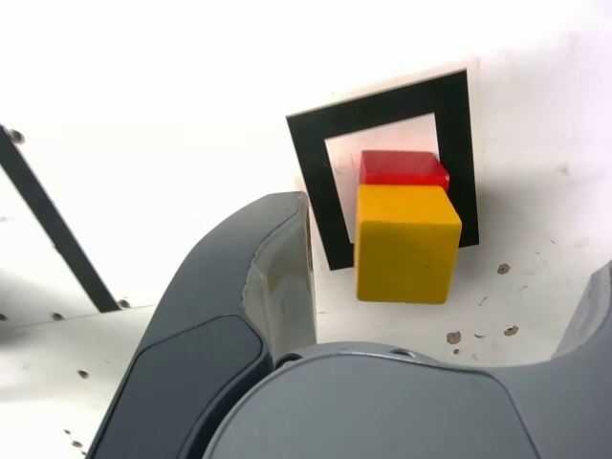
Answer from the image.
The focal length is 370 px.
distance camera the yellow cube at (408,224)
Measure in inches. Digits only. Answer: 5.8
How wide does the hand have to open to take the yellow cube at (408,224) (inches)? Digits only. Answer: 1.6
